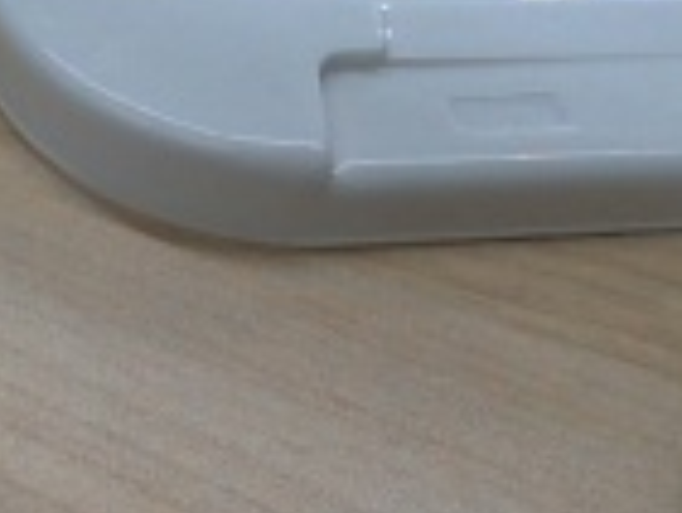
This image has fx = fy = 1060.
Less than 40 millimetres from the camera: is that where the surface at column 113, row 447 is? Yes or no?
No
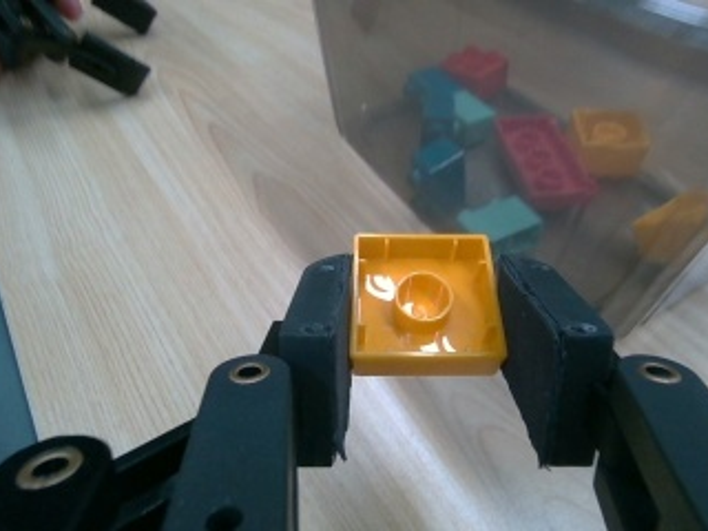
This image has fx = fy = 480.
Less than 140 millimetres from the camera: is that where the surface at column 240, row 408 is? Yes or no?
Yes
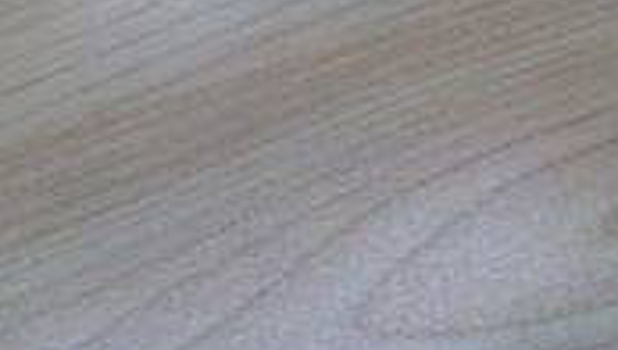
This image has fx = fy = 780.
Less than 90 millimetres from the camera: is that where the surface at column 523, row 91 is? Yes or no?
No
